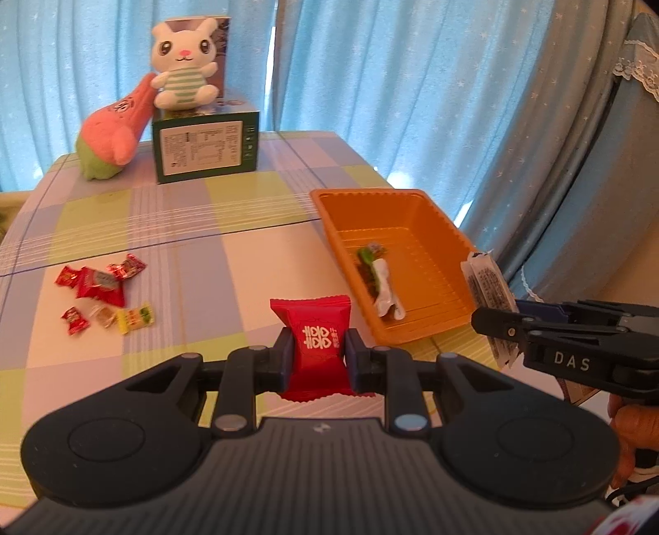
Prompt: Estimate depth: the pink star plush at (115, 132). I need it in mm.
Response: approximately 464 mm

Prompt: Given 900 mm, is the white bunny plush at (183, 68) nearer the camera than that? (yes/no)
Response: yes

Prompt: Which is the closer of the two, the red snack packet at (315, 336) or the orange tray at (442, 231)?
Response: the red snack packet

